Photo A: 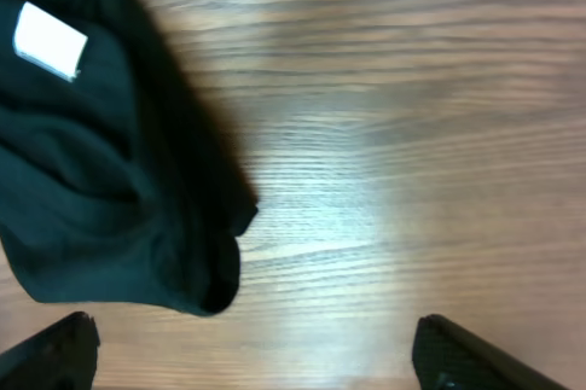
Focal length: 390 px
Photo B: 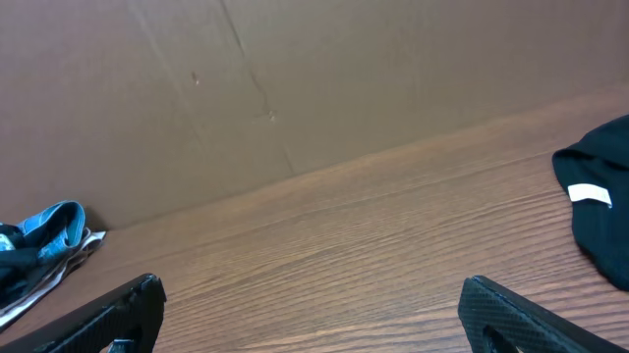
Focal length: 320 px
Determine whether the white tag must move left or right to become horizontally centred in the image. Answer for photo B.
Left.
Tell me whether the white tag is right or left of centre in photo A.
Left.
